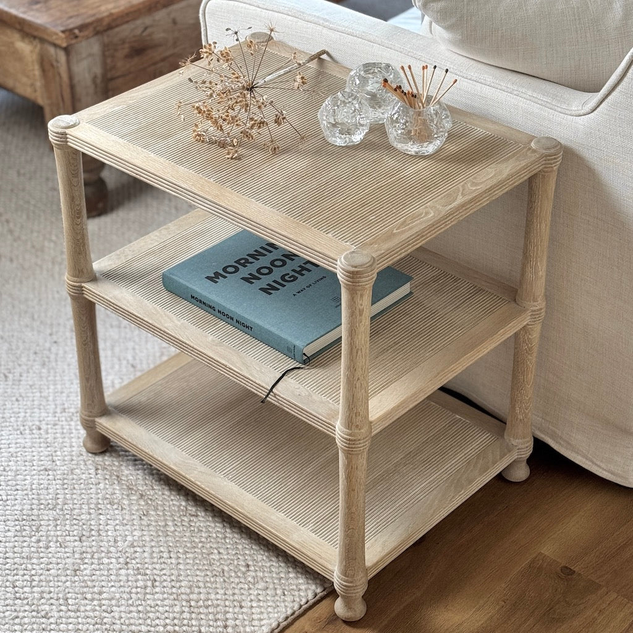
The dried floral arrangement at (242, 94) is roughly twenty centimetres across.
Lengthwise, the clear glass candle holder at (418, 128) comes in at around nine centimetres.
End to end, the bundle of matchsticks spans about ten centimetres.
